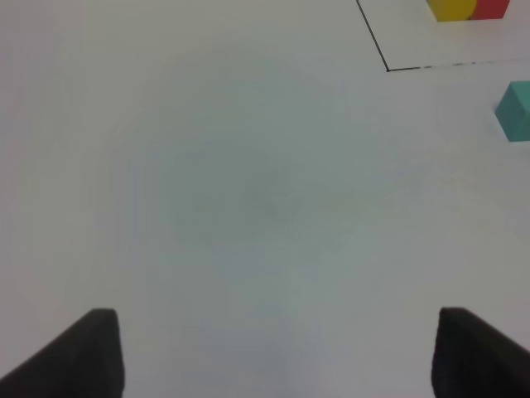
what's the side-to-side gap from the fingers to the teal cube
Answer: right 222 mm
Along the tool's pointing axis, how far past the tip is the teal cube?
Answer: roughly 358 mm
